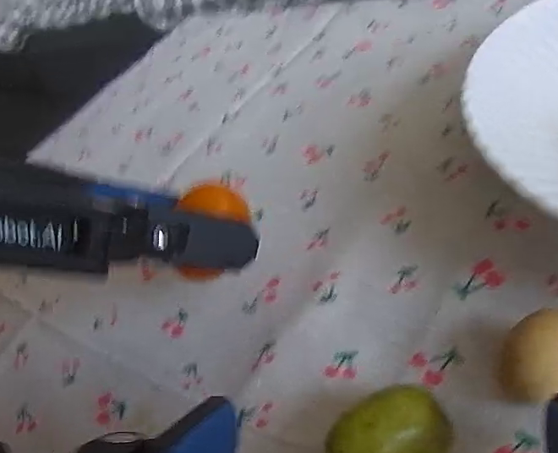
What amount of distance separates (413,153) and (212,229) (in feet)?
0.395

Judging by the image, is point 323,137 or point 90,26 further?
point 90,26

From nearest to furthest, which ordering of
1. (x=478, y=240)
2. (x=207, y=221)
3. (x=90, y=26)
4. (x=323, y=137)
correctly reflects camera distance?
(x=207, y=221) < (x=478, y=240) < (x=323, y=137) < (x=90, y=26)

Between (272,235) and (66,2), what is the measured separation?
2.040 feet

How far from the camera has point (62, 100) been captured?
2.811 ft

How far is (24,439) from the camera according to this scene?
0.798 ft

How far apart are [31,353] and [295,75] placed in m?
0.228

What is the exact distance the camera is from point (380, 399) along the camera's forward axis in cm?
16.4

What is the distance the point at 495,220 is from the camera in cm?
22.6

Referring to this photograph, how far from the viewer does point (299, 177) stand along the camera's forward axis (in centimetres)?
30.4

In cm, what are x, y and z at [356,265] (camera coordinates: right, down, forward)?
(2.9, 1.5, 24.0)

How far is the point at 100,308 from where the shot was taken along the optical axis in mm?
289

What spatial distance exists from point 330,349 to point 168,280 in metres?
0.100

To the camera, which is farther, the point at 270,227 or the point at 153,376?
the point at 270,227

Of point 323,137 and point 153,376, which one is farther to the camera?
point 323,137

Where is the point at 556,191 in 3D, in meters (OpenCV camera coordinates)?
(0.083, -0.011, 0.176)

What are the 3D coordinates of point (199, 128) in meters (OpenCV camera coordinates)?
(-0.050, -0.061, 0.389)

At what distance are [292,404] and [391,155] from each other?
131 mm

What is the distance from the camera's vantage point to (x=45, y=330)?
11.56 inches

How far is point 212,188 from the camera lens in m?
0.226

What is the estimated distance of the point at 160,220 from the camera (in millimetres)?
182

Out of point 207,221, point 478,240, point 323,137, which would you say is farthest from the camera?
point 323,137

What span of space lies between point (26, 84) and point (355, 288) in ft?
2.791
